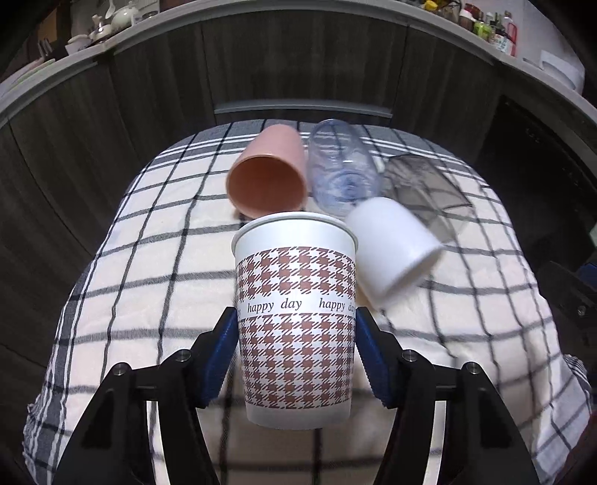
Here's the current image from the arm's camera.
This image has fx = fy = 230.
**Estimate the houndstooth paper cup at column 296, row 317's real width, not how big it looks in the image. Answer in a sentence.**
The breadth of the houndstooth paper cup at column 296, row 317 is about 5.3 centimeters.

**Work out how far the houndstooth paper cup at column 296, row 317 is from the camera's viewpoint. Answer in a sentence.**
Along the camera's viewing axis, the houndstooth paper cup at column 296, row 317 is 8.6 centimeters out.

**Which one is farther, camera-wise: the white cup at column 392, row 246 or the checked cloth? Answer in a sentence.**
In this photo, of the white cup at column 392, row 246 and the checked cloth, the more distant one is the checked cloth.

